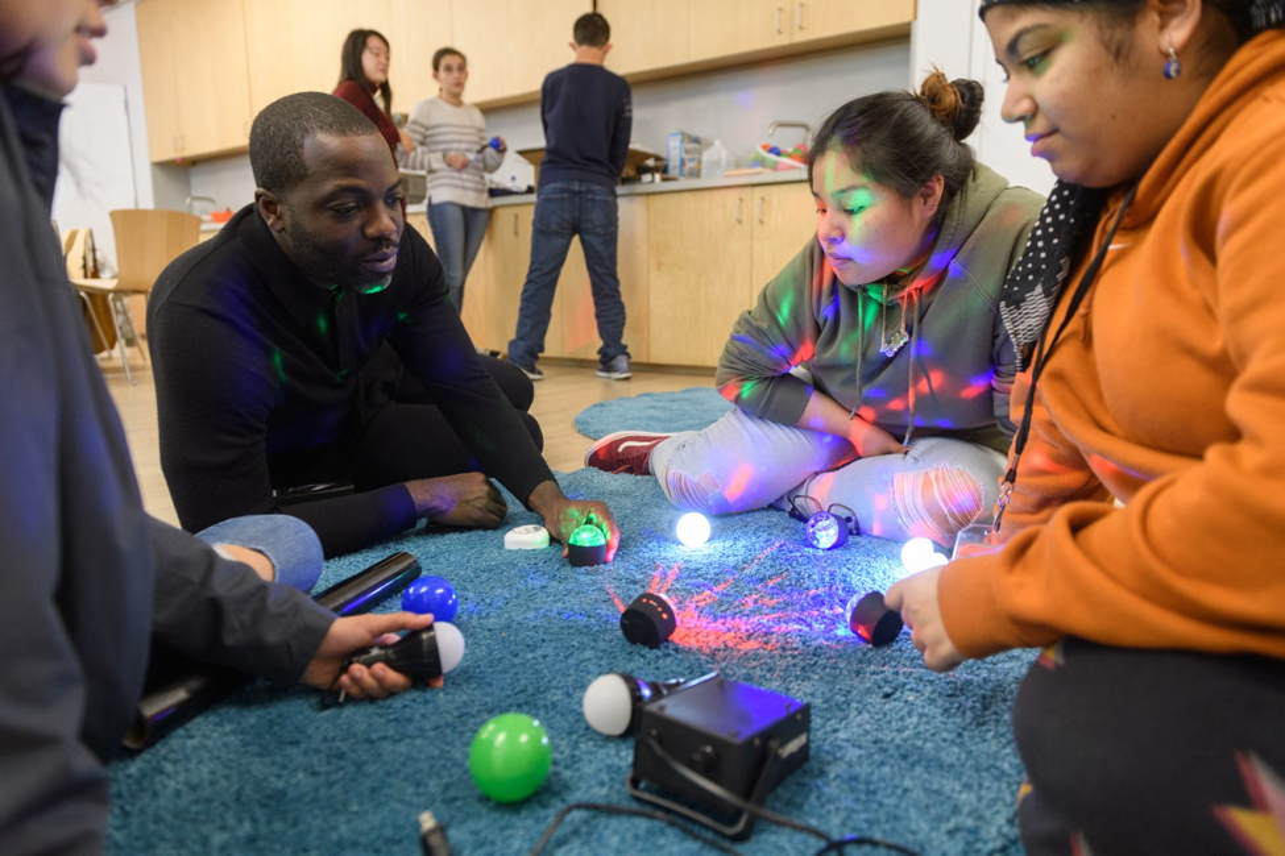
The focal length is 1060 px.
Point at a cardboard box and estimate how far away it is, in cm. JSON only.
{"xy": [630, 160], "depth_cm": 337.4}
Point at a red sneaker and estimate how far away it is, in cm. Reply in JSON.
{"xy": [624, 452], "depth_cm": 182.3}
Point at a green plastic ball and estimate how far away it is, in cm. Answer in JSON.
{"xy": [510, 757], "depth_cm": 83.2}
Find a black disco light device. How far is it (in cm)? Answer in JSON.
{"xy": [718, 751], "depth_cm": 79.5}
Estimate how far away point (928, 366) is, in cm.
136.0
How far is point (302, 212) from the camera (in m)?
1.239
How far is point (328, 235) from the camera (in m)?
1.241
